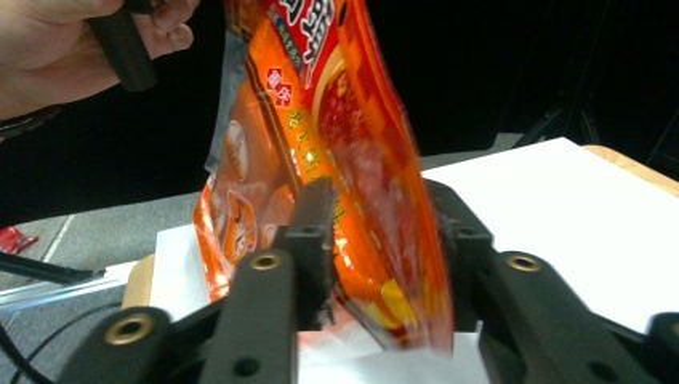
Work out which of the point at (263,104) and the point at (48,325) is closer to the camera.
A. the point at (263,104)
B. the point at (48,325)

A

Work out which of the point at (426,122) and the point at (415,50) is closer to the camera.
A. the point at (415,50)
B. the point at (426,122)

A

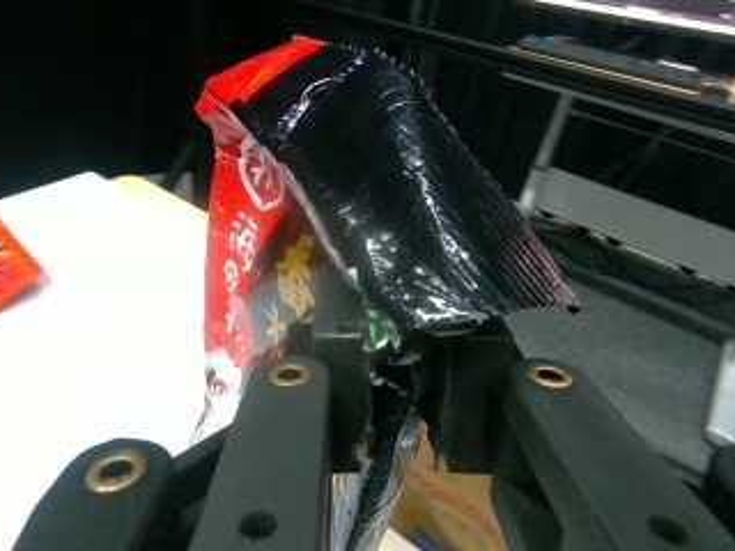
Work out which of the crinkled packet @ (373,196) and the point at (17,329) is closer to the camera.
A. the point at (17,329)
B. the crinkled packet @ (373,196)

B

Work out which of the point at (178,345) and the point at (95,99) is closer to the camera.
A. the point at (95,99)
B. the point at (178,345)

B

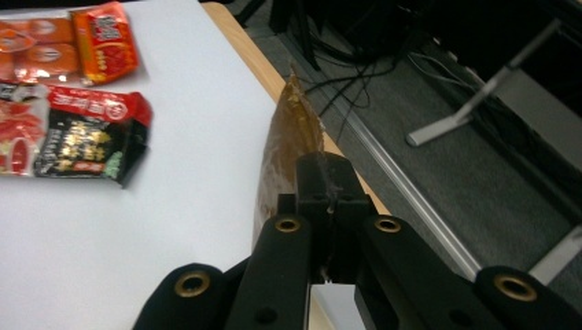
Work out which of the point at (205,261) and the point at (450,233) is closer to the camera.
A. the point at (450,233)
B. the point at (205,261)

B

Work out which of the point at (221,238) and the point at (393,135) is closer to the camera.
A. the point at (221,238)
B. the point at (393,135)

A

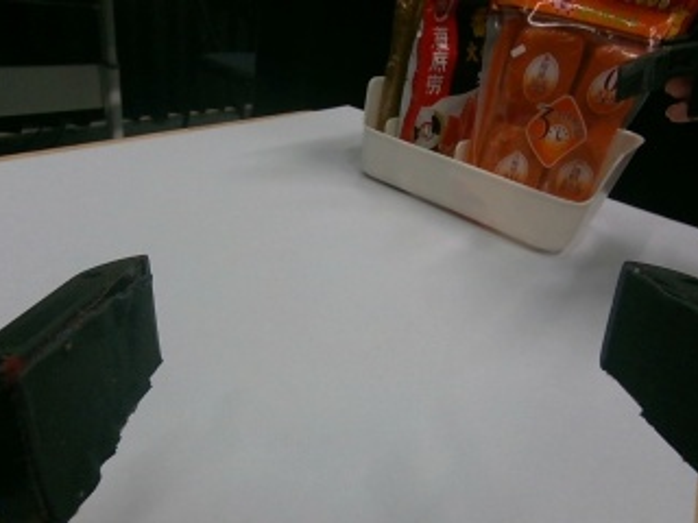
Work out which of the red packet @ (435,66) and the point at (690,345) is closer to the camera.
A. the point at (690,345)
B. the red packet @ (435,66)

A

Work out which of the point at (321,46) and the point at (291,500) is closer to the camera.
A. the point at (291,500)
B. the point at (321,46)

A

